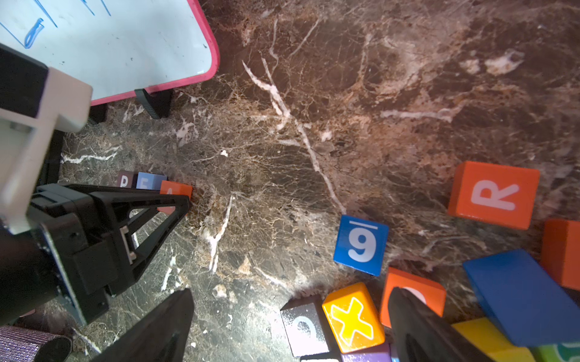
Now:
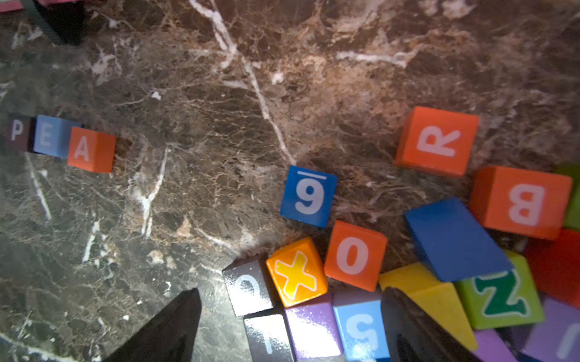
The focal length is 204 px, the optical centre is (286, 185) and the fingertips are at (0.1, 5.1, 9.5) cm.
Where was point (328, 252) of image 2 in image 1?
[383, 300]
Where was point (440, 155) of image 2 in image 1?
[498, 208]
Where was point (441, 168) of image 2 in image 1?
[501, 221]
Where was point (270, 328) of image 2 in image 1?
out of view
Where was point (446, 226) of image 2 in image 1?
[513, 281]
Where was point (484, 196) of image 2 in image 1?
[556, 252]
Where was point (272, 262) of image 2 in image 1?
[328, 306]
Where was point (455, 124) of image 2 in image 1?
[511, 178]
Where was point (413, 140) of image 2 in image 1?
[465, 193]
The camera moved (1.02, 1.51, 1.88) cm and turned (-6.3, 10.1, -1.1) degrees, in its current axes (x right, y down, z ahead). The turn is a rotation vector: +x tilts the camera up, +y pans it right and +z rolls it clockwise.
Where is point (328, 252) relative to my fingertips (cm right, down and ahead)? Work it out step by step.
In image 1: (383, 300)
Lens distortion: small, but non-square pixels can throw off triangulation
Estimated depth ~ 11.9 cm
Right of the camera ~ 2.4 cm
Down from the camera ~ 3.6 cm
From the fingertips = (right, down, depth) - fingertips = (2.4, 3.6, 11.9) - (0.1, 5.1, 9.5) = (2.3, -1.5, 2.4) cm
Between the fingers? no
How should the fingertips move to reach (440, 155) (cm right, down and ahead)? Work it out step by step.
In image 1: (498, 208)
Lens distortion: small, but non-square pixels can throw off triangulation
Estimated depth ~ 10.5 cm
Right of the camera = (x - centre x) * depth / focal length = (440 - 286) * 10.5 / 204 = 7.9 cm
Down from the camera = (y - centre y) * depth / focal length = (155 - 185) * 10.5 / 204 = -1.5 cm
From the fingertips = (right, down, depth) - fingertips = (7.9, -1.5, 10.5) - (0.1, 5.1, 9.5) = (7.8, -6.6, 1.0) cm
Between the fingers? no
